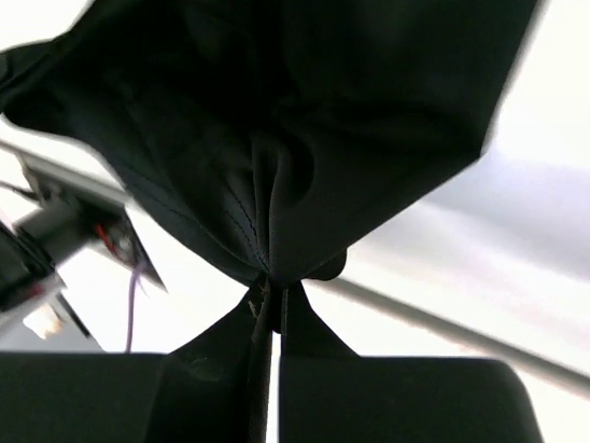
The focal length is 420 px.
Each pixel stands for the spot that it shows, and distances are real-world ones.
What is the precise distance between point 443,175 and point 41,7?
0.951 feet

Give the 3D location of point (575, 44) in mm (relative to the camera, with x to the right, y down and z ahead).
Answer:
(90, -57, 133)

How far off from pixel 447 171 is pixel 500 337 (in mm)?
111

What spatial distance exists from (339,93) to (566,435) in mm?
232

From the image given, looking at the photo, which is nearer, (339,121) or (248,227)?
(248,227)

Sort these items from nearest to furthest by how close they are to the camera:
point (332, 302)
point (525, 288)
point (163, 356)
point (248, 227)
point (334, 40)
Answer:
point (163, 356)
point (248, 227)
point (334, 40)
point (525, 288)
point (332, 302)

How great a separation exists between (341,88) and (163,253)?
0.938 feet

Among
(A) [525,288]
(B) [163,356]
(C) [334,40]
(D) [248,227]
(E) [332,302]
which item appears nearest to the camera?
(B) [163,356]

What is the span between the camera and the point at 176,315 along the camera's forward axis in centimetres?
50.2

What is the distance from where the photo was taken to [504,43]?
144mm

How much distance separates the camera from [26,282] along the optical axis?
1.280 ft

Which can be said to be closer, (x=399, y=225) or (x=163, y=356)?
(x=163, y=356)

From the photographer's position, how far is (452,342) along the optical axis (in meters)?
0.247

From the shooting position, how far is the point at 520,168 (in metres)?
0.168

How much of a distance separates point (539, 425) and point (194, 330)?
364 millimetres

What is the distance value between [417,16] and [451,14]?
0.012 meters

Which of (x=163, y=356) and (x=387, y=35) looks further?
(x=387, y=35)

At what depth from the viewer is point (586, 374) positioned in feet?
0.697

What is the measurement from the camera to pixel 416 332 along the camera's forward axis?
0.848 ft

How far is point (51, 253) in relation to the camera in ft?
1.372

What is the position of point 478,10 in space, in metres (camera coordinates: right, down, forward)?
(0.062, -0.071, 0.141)

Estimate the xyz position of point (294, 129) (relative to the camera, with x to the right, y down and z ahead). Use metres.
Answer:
(0.000, -0.040, 0.187)

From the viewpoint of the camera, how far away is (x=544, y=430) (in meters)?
0.247
